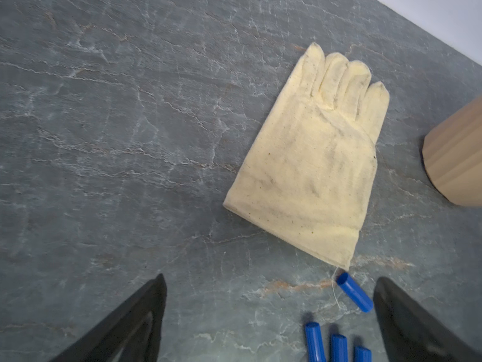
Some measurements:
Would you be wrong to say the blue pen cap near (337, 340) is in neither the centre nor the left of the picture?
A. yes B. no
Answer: B
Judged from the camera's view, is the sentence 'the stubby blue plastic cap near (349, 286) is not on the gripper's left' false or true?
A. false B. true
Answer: B
